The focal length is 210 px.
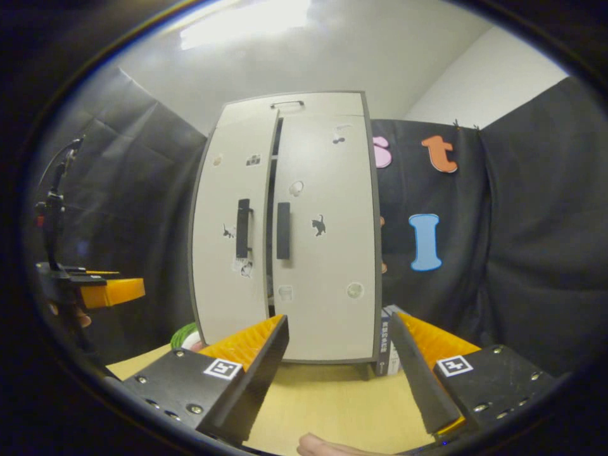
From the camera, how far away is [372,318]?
0.44m

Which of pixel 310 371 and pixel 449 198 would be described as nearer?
pixel 310 371

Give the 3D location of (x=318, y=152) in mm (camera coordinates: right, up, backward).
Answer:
(35, 237, -530)

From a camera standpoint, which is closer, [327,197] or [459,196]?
[327,197]

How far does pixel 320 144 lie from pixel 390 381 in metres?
0.83

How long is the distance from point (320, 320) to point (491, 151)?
4.494 feet

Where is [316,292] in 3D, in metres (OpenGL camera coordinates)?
(0.026, -0.177, -0.464)

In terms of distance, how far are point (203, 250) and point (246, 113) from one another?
1.772ft

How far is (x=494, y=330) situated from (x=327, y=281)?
107.1 cm

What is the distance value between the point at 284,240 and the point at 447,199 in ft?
2.95

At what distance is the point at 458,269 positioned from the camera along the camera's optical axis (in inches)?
30.93

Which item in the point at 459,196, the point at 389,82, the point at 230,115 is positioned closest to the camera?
the point at 230,115

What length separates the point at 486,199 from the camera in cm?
77.8

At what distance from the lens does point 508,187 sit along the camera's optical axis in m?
0.64

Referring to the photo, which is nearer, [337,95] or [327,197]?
[327,197]

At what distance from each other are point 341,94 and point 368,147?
1.008 ft

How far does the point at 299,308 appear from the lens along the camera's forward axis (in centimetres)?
46.7

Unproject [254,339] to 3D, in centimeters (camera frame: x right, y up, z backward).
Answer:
(-3.5, -7.8, -10.8)

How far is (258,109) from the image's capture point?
0.60 meters

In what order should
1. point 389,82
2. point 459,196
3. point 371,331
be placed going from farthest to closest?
point 389,82
point 459,196
point 371,331

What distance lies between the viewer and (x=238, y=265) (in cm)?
49.8

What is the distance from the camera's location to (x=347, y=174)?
503 mm

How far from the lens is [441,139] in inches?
35.54
